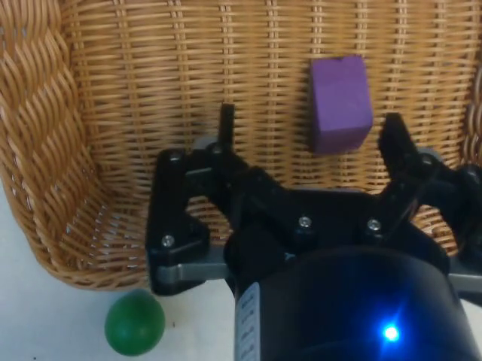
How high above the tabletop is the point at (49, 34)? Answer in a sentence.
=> It's 2.3cm up.
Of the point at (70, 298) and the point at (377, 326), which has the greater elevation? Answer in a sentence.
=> The point at (377, 326) is higher.
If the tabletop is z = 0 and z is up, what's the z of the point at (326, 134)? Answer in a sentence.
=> Its height is 4.2cm.
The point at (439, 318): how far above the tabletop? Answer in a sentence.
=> It's 20.1cm up.
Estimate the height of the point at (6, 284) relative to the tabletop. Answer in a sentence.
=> Its height is 0.0cm.
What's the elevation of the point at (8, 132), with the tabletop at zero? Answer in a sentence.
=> Its height is 6.3cm.
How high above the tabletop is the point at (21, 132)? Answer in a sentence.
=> It's 5.7cm up.
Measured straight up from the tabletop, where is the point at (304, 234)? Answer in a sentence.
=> It's 16.8cm up.
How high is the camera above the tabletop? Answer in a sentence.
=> The camera is at 28.0cm.
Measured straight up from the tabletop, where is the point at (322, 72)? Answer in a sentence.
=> It's 2.2cm up.
